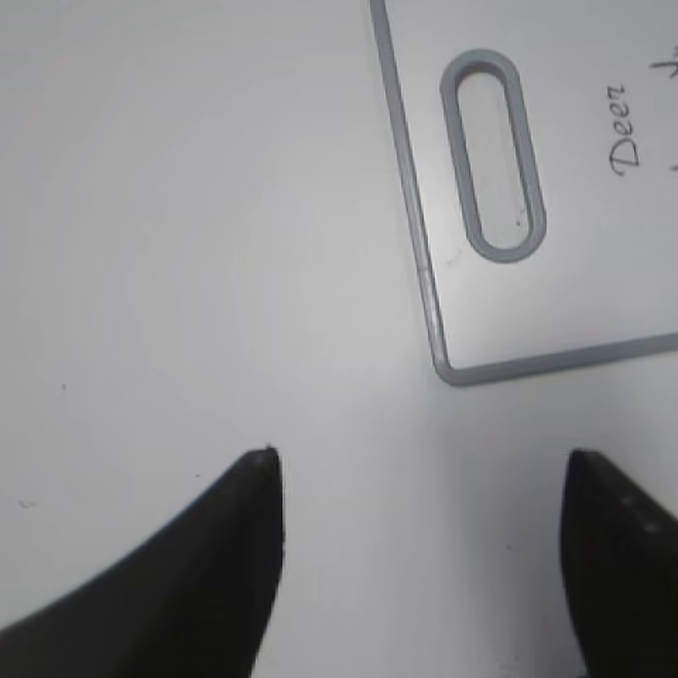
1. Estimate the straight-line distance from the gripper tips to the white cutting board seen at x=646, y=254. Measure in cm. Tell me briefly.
Measured from the fingertips, the white cutting board seen at x=646, y=254 is 25.7 cm away.
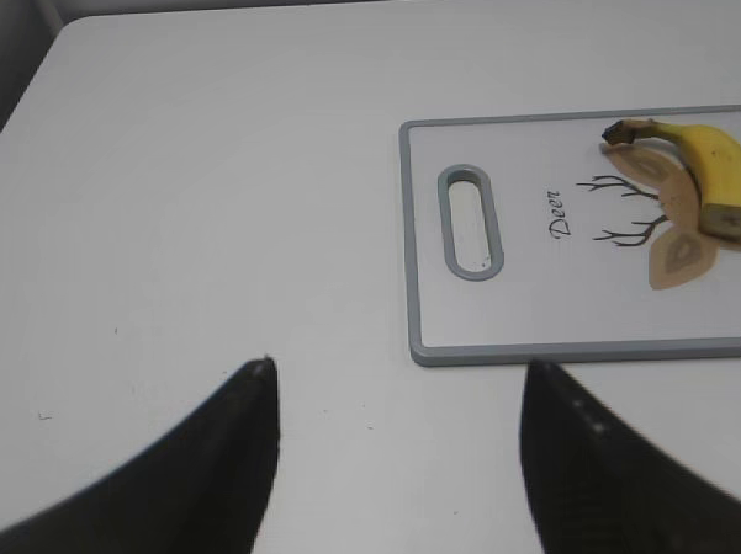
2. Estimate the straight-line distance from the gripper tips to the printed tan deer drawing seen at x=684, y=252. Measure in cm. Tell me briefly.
Measured from the fingertips, the printed tan deer drawing seen at x=684, y=252 is 35.3 cm away.
